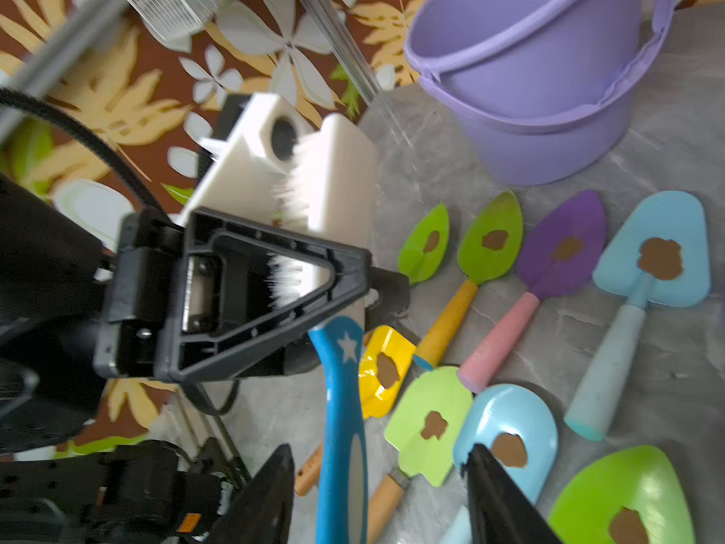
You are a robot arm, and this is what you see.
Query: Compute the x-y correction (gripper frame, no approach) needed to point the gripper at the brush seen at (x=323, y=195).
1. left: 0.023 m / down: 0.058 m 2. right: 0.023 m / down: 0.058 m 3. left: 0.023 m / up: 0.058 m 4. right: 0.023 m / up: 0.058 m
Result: 3
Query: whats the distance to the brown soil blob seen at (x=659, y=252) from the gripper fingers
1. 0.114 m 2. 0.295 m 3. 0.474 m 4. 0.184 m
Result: 2
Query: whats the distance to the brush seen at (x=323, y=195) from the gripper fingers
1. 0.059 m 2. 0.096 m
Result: 2
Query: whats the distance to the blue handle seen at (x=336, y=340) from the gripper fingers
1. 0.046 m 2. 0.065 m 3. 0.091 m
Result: 1
